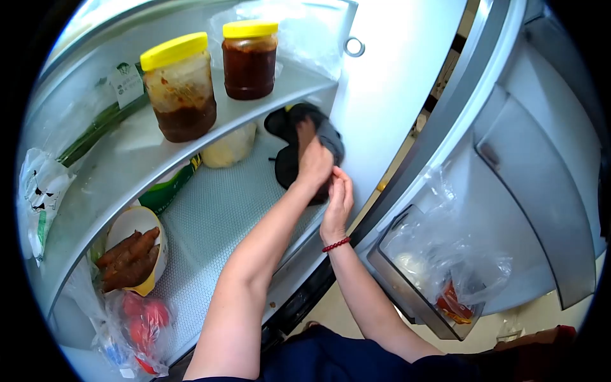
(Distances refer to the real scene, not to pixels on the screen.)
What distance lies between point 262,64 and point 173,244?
394 mm

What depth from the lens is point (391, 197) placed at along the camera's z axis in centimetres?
39.4

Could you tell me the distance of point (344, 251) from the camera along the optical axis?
0.352 m

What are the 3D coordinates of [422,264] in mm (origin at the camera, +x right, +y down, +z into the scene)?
(185, 124, 282)

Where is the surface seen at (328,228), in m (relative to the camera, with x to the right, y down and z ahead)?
(0.026, 0.067, 0.356)

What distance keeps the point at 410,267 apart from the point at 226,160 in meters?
0.465

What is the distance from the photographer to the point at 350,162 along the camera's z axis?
0.425 meters

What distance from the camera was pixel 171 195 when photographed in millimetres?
360

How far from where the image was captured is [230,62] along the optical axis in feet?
0.609

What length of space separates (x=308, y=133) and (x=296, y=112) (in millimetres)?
52

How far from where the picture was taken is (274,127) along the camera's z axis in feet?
1.511

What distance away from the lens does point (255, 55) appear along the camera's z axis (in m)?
0.183

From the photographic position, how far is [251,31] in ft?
0.512

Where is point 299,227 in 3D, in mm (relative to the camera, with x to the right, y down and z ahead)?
(-33, 77, 422)

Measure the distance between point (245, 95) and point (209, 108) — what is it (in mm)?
71

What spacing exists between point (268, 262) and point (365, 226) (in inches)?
12.67

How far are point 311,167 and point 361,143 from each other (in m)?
0.112

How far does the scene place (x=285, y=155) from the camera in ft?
1.554
